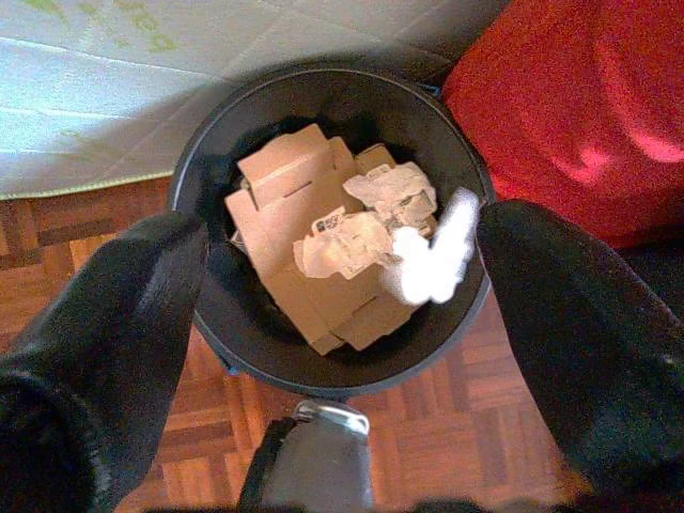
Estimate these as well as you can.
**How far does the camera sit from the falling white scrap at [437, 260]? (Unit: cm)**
Depth: 40.7 cm.

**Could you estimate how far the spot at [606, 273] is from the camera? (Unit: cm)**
That's 6.6 cm.

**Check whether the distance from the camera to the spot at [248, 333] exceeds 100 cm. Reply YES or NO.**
NO

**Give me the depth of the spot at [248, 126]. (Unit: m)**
It's about 0.429 m away.

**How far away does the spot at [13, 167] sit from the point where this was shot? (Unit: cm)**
Looks like 51.5 cm.

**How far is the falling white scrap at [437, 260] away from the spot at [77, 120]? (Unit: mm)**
Looks like 376 mm.

